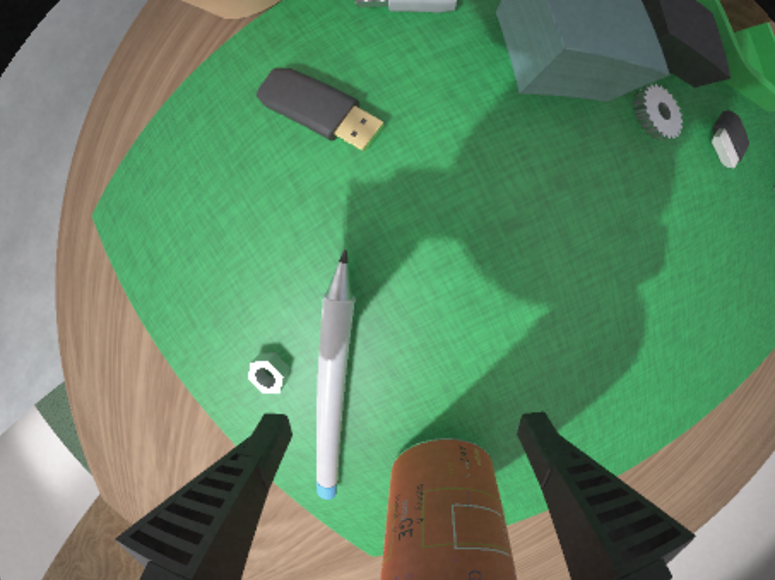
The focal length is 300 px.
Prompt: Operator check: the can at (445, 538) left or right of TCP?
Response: Relative to my fingers, the can at (445, 538) is on my right.

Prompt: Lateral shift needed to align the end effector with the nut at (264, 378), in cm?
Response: Measured sideways from the fingers, the position of the nut at (264, 378) is 6.4 cm to the left.

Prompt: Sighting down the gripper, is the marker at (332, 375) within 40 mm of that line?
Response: yep

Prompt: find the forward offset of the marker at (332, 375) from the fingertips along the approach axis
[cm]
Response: Depth-wise, along the approach, the marker at (332, 375) lies in front of the fingers by 2.6 cm.

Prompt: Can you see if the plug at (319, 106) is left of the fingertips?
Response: yep

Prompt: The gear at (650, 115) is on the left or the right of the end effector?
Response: To line up with the gear at (650, 115), the gripper must shift right.

